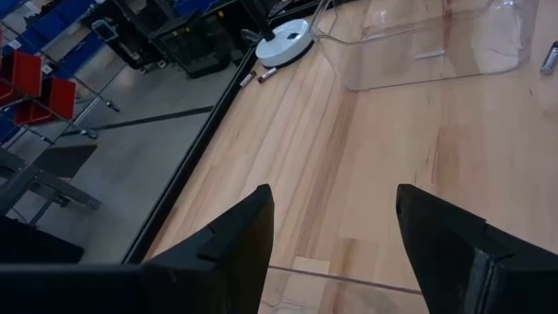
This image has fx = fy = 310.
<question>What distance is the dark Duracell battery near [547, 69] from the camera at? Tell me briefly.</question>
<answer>0.317 meters.</answer>
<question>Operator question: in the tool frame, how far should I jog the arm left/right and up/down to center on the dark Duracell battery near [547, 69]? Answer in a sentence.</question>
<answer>Shift 0.246 meters to the right and 0.024 meters up.</answer>
